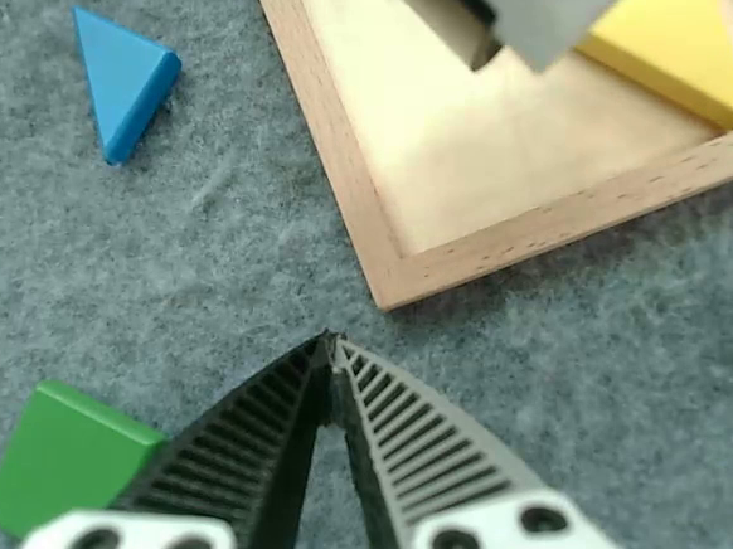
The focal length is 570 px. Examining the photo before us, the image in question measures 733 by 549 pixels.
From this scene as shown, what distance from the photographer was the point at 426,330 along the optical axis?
13.7 centimetres

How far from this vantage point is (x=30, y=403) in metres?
0.136

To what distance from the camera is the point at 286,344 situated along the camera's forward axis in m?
0.141

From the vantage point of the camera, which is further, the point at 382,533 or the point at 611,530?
the point at 611,530

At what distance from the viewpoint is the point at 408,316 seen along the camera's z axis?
0.138 metres

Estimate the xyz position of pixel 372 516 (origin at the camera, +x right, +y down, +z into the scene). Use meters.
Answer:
(0.001, 0.037, 0.088)

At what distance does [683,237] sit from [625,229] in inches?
0.49

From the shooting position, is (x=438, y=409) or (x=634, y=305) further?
(x=634, y=305)

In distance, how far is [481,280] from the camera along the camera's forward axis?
0.446 feet

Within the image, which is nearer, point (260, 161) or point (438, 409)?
point (438, 409)

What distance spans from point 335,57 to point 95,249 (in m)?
0.082

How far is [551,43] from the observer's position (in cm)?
8.6

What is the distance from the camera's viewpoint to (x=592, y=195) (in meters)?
0.128

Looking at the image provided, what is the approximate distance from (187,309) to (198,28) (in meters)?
0.078

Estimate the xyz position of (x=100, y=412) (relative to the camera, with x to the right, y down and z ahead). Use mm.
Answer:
(-63, 32, 134)

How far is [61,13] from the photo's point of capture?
0.541 feet

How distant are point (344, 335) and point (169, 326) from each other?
5.0 cm

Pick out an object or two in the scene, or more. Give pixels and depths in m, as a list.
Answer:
- grey worktop (591, 382): 0.129 m
- blue triangle (122, 71): 0.149 m
